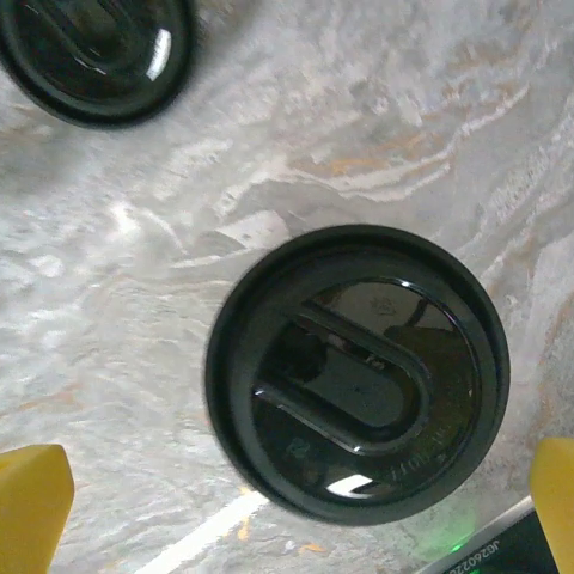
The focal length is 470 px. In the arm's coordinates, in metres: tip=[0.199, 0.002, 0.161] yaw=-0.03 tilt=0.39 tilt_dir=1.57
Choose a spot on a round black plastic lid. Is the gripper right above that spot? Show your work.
Round black plastic lid: at (358, 376)
Going straight down, the gripper lands at: (302, 418)
Error right in the picture ~ 0.014 m
Error up in the picture ~ 0.010 m
Picture right, in the arm's axes = (cos(yaw), sin(yaw)) = (cos(-0.03), sin(-0.03)) = (1.000, -0.030)
Picture up, in the arm's axes = (-sin(yaw), cos(yaw)) = (0.030, 1.000)
Move = error right * picture right + error up * picture up = 0.014 * (1.000, -0.030) + 0.010 * (0.030, 1.000) = (0.014, 0.010) m
Goal = tip + move = (0.199, 0.002) + (0.014, 0.010) = (0.213, 0.012) m
Length of the move = sqrt(0.014**2 + 0.010**2) = 0.017 m
Lined up (within 0.02 m)? 0.017 < 0.02, so yes
